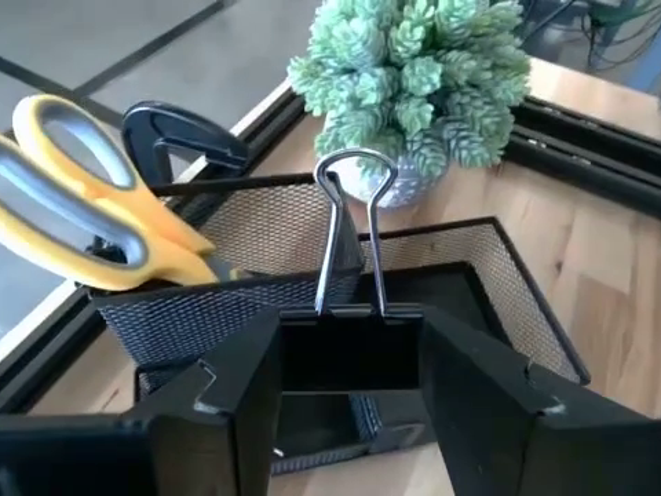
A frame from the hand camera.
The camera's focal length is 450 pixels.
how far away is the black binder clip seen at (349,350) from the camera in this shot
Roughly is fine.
Approx. 10 cm
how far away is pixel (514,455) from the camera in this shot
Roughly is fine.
Approx. 6 cm
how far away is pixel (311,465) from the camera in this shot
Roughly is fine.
Approx. 22 cm
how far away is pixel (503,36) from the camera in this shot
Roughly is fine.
Approx. 26 cm
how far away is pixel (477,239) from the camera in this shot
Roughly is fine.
Approx. 31 cm
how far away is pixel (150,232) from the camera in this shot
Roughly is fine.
Approx. 17 cm
